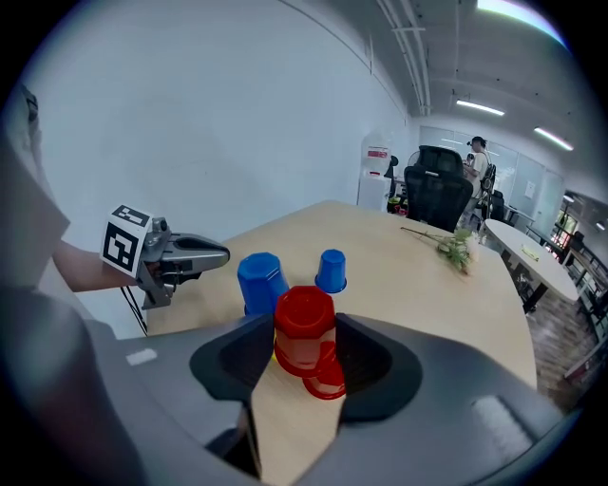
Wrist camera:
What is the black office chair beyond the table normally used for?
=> It is normally used for sitting at a desk or table.
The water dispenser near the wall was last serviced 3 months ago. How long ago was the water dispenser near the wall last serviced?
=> 3 months ago.
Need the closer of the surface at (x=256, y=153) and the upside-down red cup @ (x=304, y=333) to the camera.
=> upside-down red cup @ (x=304, y=333)
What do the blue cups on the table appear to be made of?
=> Plastic.
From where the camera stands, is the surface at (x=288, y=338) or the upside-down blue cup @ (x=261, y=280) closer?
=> surface at (x=288, y=338)
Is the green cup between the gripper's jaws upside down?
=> The cup there is red, not green.
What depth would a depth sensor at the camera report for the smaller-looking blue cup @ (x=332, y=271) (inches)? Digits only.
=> 10.9
